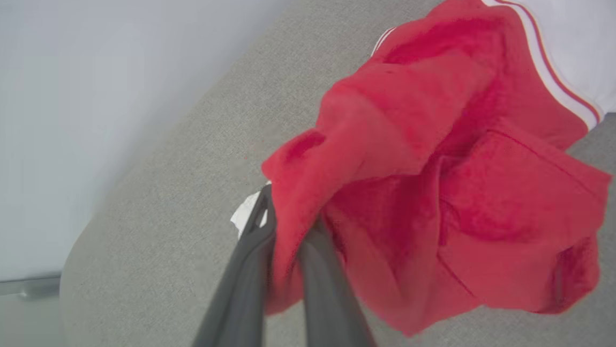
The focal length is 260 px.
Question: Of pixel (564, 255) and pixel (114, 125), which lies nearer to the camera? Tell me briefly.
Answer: Pixel (564, 255) is nearer the lens.

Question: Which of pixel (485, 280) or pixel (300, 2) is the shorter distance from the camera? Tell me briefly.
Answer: Should be pixel (485, 280).

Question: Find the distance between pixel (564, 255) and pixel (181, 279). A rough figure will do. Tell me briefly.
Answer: Approximately 34 centimetres.

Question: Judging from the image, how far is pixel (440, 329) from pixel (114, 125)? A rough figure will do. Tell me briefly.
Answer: Somewhere around 56 centimetres.

